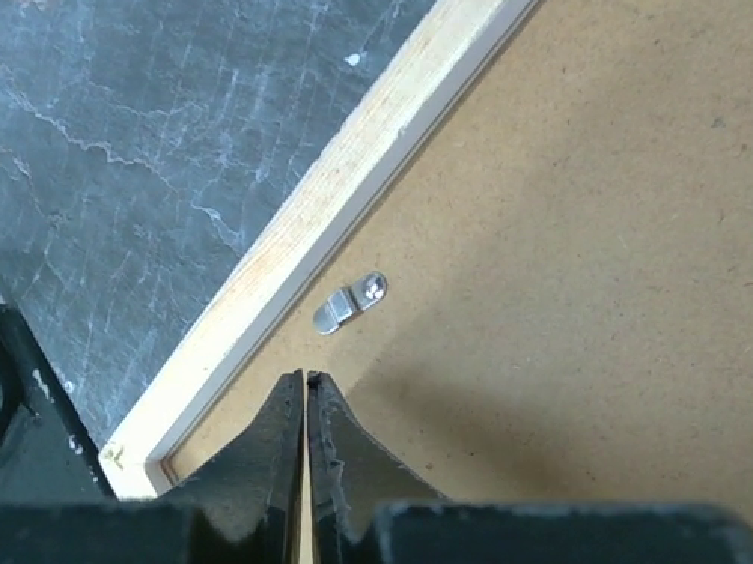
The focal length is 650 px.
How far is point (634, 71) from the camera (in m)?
0.13
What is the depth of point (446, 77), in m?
0.14
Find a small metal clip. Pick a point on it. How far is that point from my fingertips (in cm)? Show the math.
Where the fingertips would meet: at (304, 386), depth: about 15.0 cm
Small metal clip: at (356, 297), depth: about 16.4 cm
Forward = object depth - fingertip depth = 16.4 - 15.0 = 1.4 cm
Right of the fingertips: about 1.3 cm
Down from the fingertips: about -2.1 cm
Total distance = sqrt(forward^2 + right^2 + down^2) = sqrt(1.4^2 + 1.3^2 + (-2.1)^2) = 2.8 cm
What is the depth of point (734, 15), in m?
0.12
